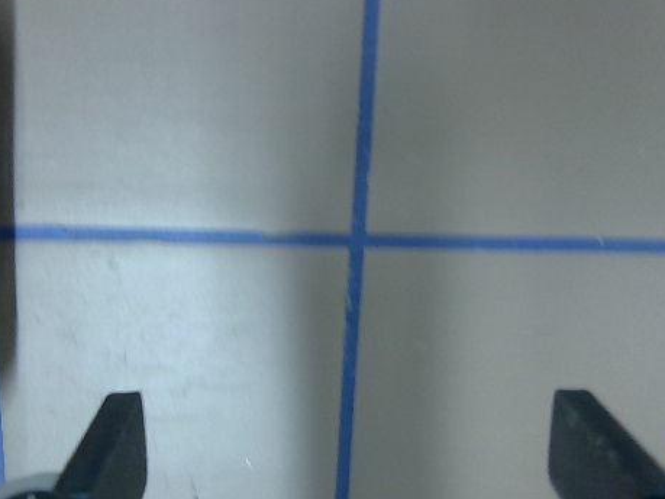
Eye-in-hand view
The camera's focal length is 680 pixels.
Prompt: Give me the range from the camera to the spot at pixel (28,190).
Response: 41.1 cm.

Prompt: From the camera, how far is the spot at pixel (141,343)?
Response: I'd say 43.8 cm.

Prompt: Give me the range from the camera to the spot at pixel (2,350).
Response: The depth is 43.2 cm.

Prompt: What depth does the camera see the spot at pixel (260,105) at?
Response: I'd estimate 41.1 cm.

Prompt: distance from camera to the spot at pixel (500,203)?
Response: The spot at pixel (500,203) sits about 43.7 cm away.

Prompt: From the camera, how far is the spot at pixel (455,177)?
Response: I'd estimate 43.1 cm.

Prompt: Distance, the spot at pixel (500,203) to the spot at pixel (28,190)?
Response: ~29.6 cm

